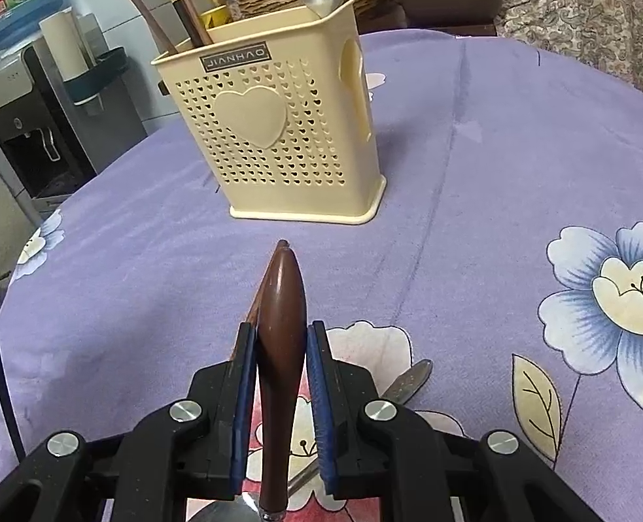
<question>Relative to the camera, is the point at (216, 86) farther off than the point at (388, 202)? (yes/no)</question>
<answer>no</answer>
<question>Is the separation between the point at (594, 288) and the camera under 360 mm? (yes/no)</question>
<answer>yes</answer>
<question>I'd like the distance from the camera to the point at (121, 336). (Unit: mm)</question>
<answer>274</answer>
